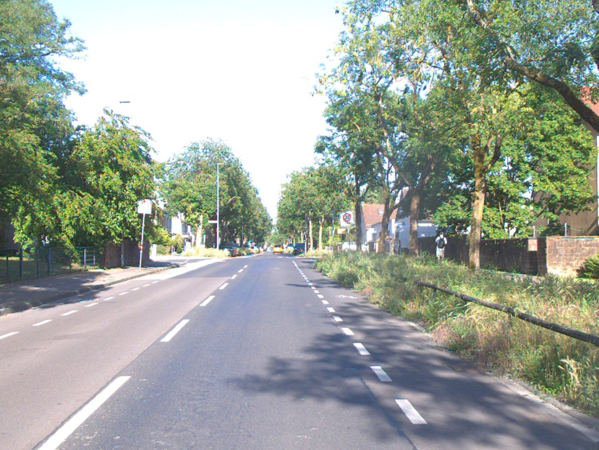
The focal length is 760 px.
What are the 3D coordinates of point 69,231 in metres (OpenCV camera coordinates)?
(-10.33, 0.27, 34.16)

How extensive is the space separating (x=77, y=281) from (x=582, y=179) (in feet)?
88.8

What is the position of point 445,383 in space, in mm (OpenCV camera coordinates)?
(1524, 1573, 7978)

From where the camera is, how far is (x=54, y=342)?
10.9 metres

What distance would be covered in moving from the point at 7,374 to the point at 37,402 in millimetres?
1714

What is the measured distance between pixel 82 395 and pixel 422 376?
3607 millimetres

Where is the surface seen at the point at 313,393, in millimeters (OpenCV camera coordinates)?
(134, 1528, 7259)

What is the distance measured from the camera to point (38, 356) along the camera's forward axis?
9.59 m

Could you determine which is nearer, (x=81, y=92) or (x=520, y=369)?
(x=520, y=369)

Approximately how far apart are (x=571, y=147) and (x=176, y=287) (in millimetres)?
27284

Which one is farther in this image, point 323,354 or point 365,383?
point 323,354

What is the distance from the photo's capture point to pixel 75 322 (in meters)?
13.6

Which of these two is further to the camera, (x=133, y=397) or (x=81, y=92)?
(x=81, y=92)

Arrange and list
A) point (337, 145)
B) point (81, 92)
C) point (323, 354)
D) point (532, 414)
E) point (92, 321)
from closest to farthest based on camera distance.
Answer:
point (532, 414) → point (323, 354) → point (92, 321) → point (81, 92) → point (337, 145)

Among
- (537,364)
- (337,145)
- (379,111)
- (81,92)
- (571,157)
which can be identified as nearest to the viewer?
(537,364)

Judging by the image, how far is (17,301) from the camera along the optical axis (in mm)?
17914

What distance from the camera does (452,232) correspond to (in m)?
48.7

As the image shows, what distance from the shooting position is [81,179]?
36.9m

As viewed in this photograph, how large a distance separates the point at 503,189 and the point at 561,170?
10.2ft

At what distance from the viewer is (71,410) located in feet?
21.1

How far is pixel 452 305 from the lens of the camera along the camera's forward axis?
1272 centimetres

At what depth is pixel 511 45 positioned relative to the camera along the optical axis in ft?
42.4

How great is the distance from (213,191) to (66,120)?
1780 inches
